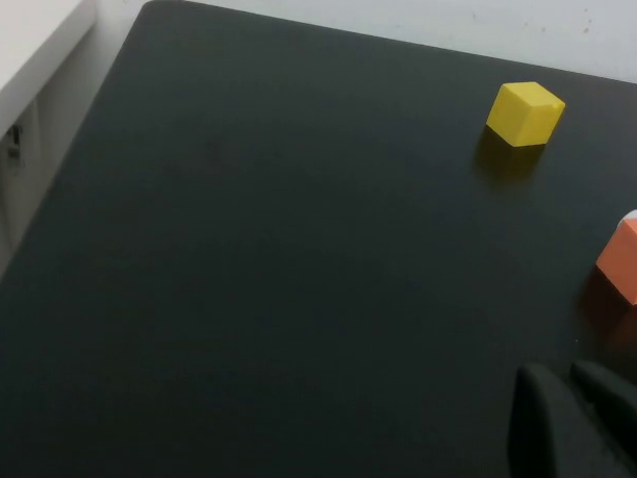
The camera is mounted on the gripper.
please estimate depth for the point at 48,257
approx. 30.6 cm

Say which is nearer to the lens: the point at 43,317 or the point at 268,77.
the point at 43,317

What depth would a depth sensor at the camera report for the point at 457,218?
approx. 40.5 cm

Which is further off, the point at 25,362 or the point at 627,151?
the point at 627,151

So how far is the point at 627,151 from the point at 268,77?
approx. 30.7 cm

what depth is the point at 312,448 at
approx. 25.3 cm

